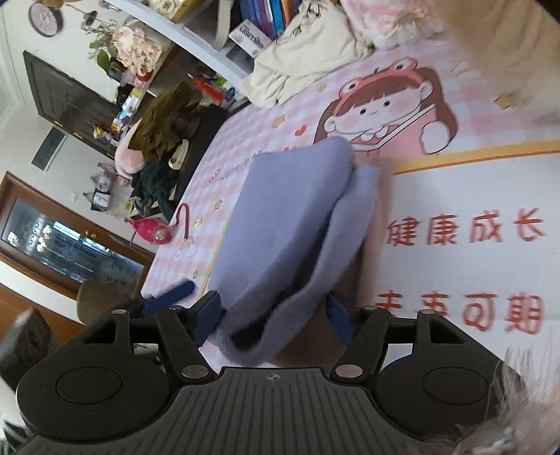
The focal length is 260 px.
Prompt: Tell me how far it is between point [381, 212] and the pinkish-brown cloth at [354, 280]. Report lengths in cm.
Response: About 6.6 cm.

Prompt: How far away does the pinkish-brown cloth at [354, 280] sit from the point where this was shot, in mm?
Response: About 210 mm.

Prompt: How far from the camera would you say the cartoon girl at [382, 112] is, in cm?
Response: About 27.7 cm.

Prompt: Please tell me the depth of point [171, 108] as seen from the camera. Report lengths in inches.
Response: About 28.4 in.

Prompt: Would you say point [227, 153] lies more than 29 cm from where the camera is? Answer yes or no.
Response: Yes.

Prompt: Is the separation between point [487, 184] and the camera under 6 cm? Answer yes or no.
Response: No.

